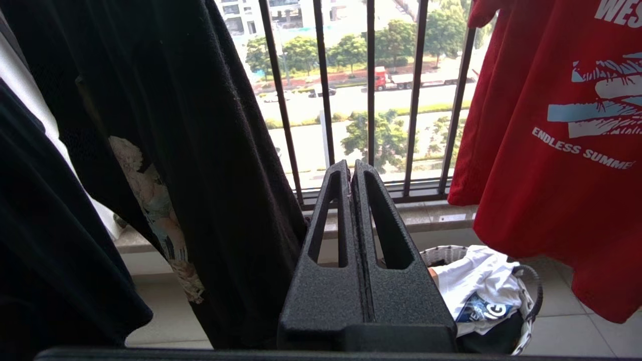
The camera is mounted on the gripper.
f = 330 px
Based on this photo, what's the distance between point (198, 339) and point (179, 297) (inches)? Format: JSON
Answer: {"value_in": 6.8}
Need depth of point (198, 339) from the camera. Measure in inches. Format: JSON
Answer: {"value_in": 42.1}
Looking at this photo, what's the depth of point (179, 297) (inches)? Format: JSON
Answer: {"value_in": 45.6}
